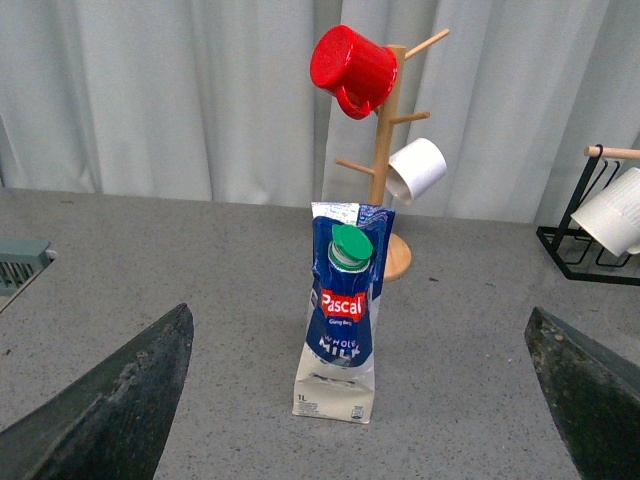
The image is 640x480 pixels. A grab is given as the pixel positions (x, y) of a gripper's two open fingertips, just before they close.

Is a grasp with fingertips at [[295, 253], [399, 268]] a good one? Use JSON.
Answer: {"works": true}

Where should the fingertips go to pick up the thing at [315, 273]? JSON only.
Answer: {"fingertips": [[295, 260], [399, 273]]}

